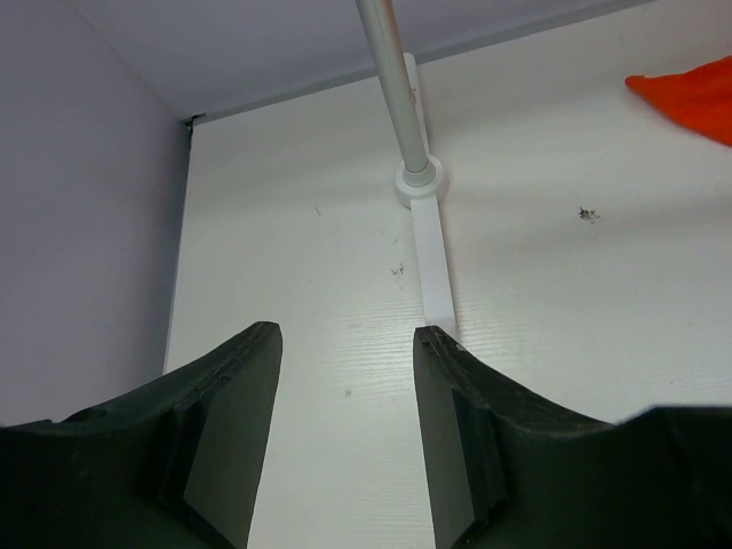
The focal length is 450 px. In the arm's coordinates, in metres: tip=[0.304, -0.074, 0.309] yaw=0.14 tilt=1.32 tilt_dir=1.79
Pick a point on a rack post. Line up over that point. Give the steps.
Rack post: at (395, 92)
Going straight down, the gripper lands at: (442, 430)
Error right in the image ≈ -0.004 m
Error up in the image ≈ 0.248 m
Image right, in the arm's axes = (cos(yaw), sin(yaw)) = (cos(0.14), sin(0.14)) = (0.990, 0.140)
Image up, in the arm's axes = (-sin(yaw), cos(yaw)) = (-0.140, 0.990)
Move = error right * image right + error up * image up = -0.004 * (0.990, 0.140) + 0.248 * (-0.140, 0.990) = (-0.039, 0.245) m
New position = tip + move = (0.304, -0.074) + (-0.039, 0.245) = (0.265, 0.171) m
Length of the move = sqrt((-0.039)^2 + 0.245^2) = 0.248 m
Already lined up (within 0.02 m)? 0.248 >= 0.02, so no
